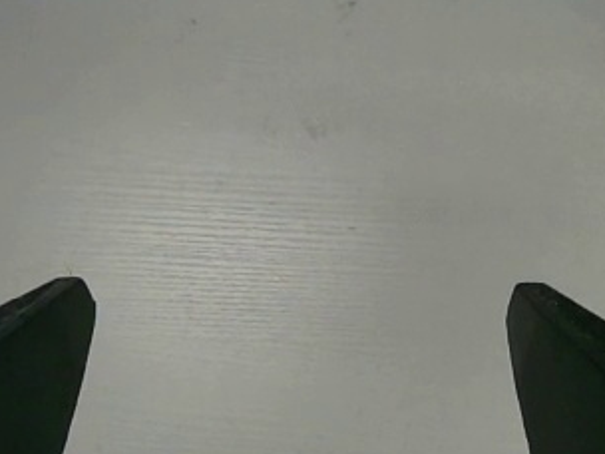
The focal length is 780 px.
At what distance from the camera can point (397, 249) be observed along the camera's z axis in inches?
16.37

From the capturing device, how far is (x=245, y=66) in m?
0.451

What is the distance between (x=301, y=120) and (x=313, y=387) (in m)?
0.149

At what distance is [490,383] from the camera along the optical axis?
15.46 inches

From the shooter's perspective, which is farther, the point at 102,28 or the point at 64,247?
the point at 102,28

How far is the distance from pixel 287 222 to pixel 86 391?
13.3 centimetres

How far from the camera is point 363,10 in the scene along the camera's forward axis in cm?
46.7

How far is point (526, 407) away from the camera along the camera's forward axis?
136 millimetres

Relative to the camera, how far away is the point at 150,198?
0.423 meters

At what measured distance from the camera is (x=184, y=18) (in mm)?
462

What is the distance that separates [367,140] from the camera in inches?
17.21

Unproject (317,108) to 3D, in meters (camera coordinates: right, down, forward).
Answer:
(0.009, -0.068, 0.443)

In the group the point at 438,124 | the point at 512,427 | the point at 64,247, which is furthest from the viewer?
the point at 438,124

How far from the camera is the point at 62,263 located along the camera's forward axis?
0.409 meters

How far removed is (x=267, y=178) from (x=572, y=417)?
32.6 centimetres

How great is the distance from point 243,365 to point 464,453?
0.384ft

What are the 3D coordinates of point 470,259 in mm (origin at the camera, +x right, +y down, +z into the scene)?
(90, 17, 415)

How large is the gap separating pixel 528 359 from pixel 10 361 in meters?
0.085

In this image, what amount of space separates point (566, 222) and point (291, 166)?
0.154 m

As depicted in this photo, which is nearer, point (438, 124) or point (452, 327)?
point (452, 327)

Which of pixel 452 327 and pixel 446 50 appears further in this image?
pixel 446 50

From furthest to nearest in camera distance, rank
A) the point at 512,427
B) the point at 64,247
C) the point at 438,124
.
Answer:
1. the point at 438,124
2. the point at 64,247
3. the point at 512,427

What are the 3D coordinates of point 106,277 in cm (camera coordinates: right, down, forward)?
(-10.1, 2.6, 40.7)
